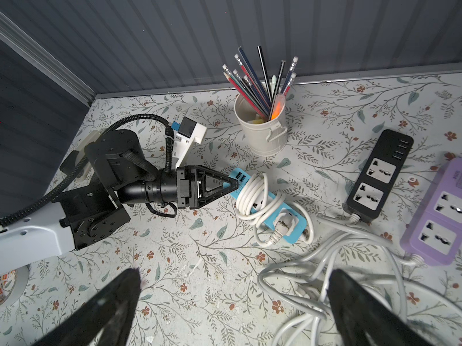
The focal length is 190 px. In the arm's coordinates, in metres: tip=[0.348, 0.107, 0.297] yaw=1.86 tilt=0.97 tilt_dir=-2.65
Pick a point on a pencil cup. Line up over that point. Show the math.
Pencil cup: at (262, 135)
Spot straight below the gripper: (281, 279)
Offset right in the image ≈ -0.005 m
Offset up in the image ≈ 0.221 m
Image right, in the arm's axes = (cos(yaw), sin(yaw)) = (cos(1.86), sin(1.86)) = (-0.285, 0.958)
Image up, in the arm's axes = (-sin(yaw), cos(yaw)) = (-0.958, -0.285)
Move = offset right × image right + offset up × image up = -0.005 × (-0.285, 0.958) + 0.221 × (-0.958, -0.285) = (-0.210, -0.068) m
Goal = tip + move = (0.348, 0.107) + (-0.210, -0.068) = (0.138, 0.039) m
Distance to move = √((-0.210)² + (-0.068)²) = 0.221 m
Lined up before moving (within 0.02 m)? 0.221 ≥ 0.02, so no
